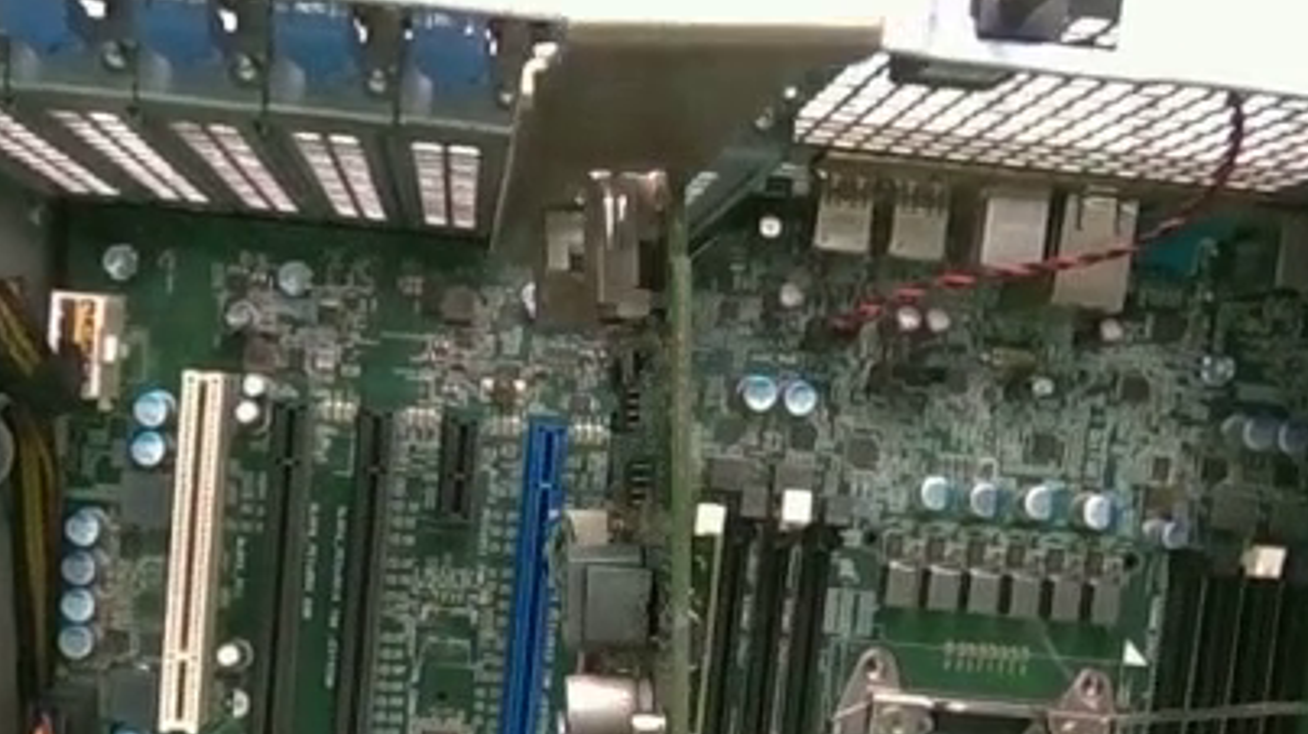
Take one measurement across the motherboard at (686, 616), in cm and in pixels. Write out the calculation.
Actual size ≈ 30.5 cm
Endpoints: (64, 619), (1300, 614)
Size in the image = √((1300 - 64)² + (619 - 614)²) = 1236 px
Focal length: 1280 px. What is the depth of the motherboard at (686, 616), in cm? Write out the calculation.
Distance from the camera = focal length × actual size / size in the image = 1280 × 30.5 / 1236 = 31.6 cm
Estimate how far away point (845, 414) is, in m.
0.315
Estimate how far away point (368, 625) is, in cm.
30.7
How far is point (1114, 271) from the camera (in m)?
0.284
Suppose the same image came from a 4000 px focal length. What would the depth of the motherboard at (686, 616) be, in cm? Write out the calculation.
Distance from the camera = focal length × actual size / size in the image = 4000 × 30.5 / 1236 = 98.7 cm
